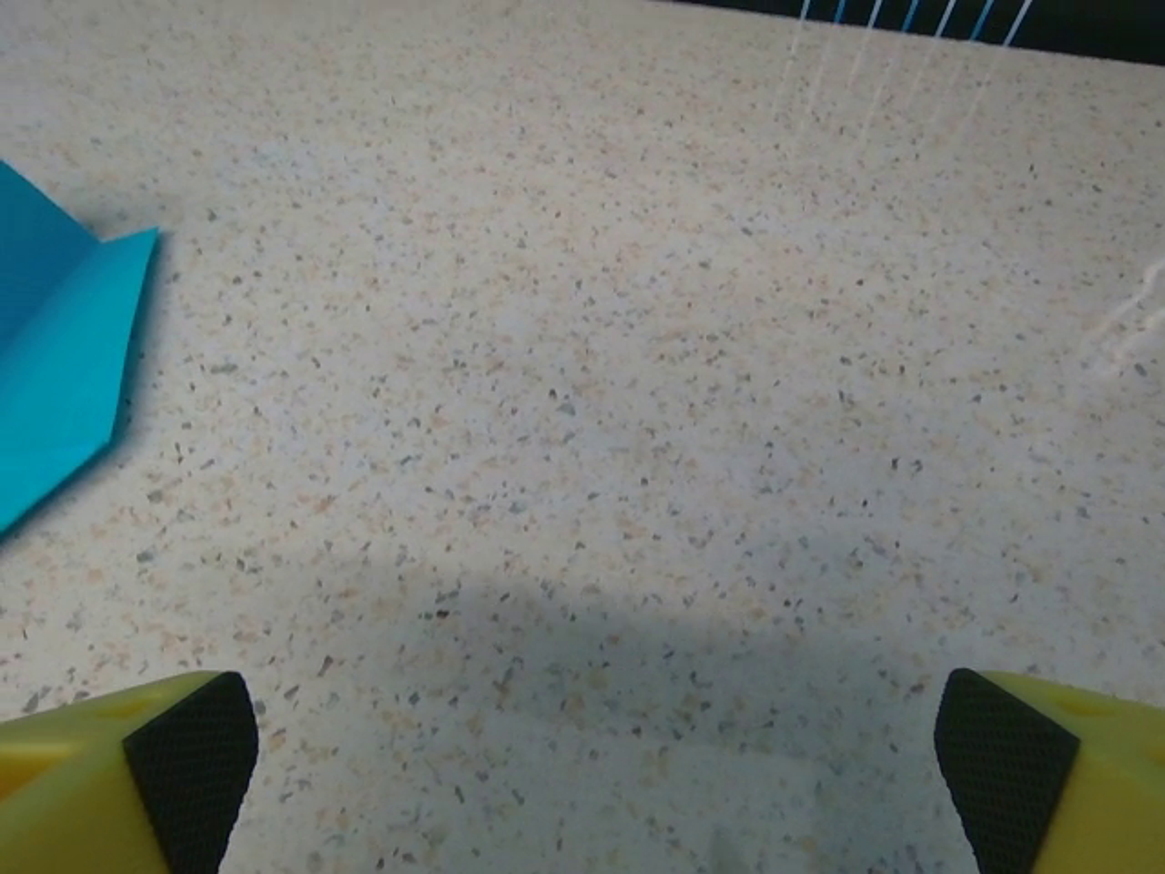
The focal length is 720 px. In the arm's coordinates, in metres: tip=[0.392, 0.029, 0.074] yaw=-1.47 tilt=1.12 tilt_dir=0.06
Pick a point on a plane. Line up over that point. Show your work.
Plane: pixel (59, 365)
Where the gripper would land: (572, 809)
Offset right in the picture ≈ -0.144 m
Offset up in the picture ≈ 0.109 m
Picture right, in the arm's axes = (cos(yaw), sin(yaw)) = (cos(-1.47), sin(-1.47)) = (0.101, -0.995)
Picture up, in the arm's axes = (-sin(yaw), cos(yaw)) = (0.995, 0.101)
Move = offset right * picture right + offset up * picture up = -0.144 * (0.101, -0.995) + 0.109 * (0.995, 0.101) = (0.094, 0.154) m
Goal = tip + move = (0.392, 0.029) + (0.094, 0.154) = (0.486, 0.183) m
Length of the move = sqrt(0.094^2 + 0.154^2) = 0.180 m
Already lined up (within 0.02 m)? 0.180 >= 0.02, so no
